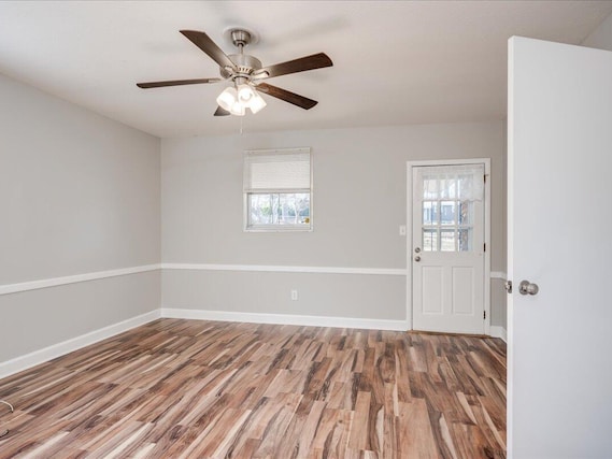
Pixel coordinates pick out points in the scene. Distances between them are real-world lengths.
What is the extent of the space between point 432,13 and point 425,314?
326cm

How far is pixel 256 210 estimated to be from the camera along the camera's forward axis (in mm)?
4779

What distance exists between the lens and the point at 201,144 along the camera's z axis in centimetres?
487

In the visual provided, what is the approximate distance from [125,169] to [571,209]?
4.31m

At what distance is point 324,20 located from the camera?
84.4 inches

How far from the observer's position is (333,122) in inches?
166

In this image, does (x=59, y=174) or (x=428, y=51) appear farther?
(x=59, y=174)

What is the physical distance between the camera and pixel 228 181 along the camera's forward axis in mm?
4784

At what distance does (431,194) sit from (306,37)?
8.72 ft

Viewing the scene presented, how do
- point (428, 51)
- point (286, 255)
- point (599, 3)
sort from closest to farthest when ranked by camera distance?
point (599, 3)
point (428, 51)
point (286, 255)

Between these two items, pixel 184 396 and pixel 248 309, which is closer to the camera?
pixel 184 396

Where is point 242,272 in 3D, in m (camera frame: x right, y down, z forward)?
(-0.84, 0.57, 4.74)

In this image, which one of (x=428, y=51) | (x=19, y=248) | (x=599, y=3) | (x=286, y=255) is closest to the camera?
(x=599, y=3)

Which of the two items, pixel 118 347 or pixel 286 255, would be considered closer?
pixel 118 347

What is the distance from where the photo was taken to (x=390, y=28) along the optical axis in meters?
2.24

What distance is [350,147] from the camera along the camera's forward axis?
451 centimetres

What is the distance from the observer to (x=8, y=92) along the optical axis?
2.89 m

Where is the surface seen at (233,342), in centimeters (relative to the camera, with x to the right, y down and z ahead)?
(-78, 122, 385)

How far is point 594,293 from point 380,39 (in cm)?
186

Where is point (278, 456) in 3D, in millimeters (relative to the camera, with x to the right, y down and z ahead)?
(-153, 1228, 1942)

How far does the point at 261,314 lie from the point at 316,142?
2325mm

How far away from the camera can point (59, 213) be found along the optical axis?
338cm

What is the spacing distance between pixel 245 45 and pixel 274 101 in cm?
113
